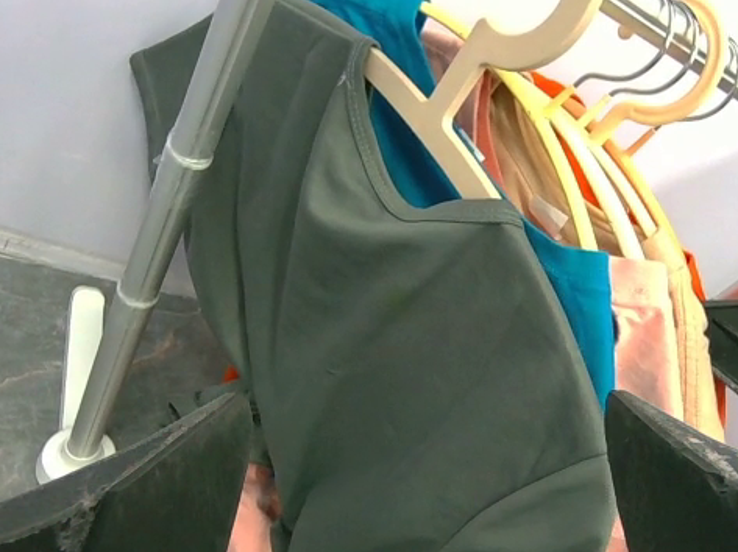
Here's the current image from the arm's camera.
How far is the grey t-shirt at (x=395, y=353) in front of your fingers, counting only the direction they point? 119 millimetres
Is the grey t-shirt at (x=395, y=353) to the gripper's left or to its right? Left
